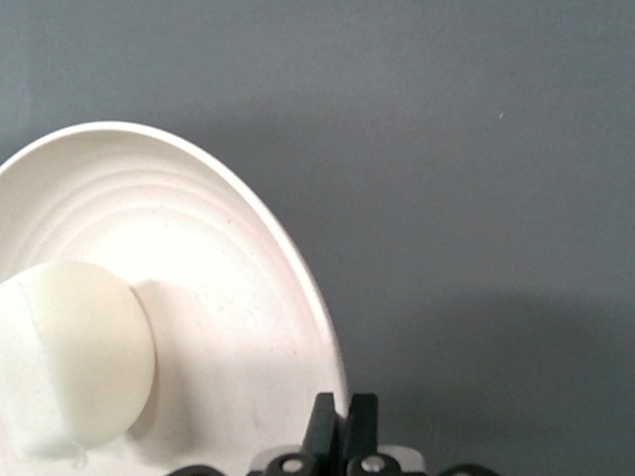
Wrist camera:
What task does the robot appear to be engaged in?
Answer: The robot appears to be picking up or placing a pale, rounded item on a dish.
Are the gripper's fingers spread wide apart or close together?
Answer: The gripper's fingers are close together.
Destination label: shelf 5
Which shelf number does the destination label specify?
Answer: Shelf 5
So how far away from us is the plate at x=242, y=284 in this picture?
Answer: around 0.192 m
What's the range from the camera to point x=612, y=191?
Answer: around 0.320 m
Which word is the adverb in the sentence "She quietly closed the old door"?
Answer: Quietly
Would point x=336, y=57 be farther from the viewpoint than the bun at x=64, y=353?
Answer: yes
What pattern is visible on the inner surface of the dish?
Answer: Faint concentric rings
